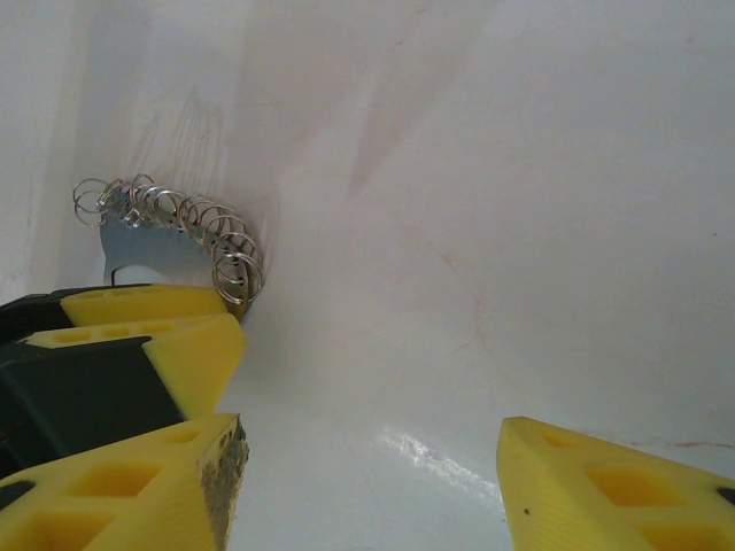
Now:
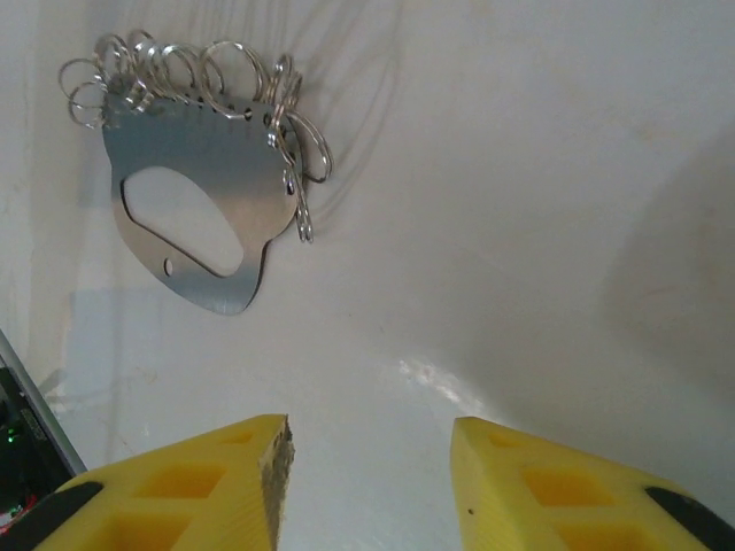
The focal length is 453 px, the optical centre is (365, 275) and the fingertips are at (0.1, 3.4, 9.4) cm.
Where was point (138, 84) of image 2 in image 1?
[134, 210]
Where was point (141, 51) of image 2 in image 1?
[143, 188]
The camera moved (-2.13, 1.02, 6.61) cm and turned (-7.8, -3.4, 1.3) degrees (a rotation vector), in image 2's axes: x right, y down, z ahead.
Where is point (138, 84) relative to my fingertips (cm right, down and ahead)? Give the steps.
Match in image 1: (134, 210)
Lens distortion: small
Corrected for the turn = (134, 210) rotated by (7.8, 3.4, -1.3) degrees = (159, 153)
Shift in y = 153 - 84 = 69 px
Pixels from centre = 153 - 275 = -122 px
Depth = (focal length * move down - pixels from centre * move ahead) / shift = (453 * 1.02 - (-122) * 6.61) / 69 = (462.06 - (-806.42)) / 69 = 1268.48 / 69 = 18.4 cm
Right of the camera: about -9.3 cm
Down from the camera: about -7.9 cm
From the fingertips = (right, down, depth) - fingertips = (-9.3, -7.9, 18.4) - (0.1, 3.4, 9.4) = (-9.4, -11.3, 9.0) cm
Between the fingers? no
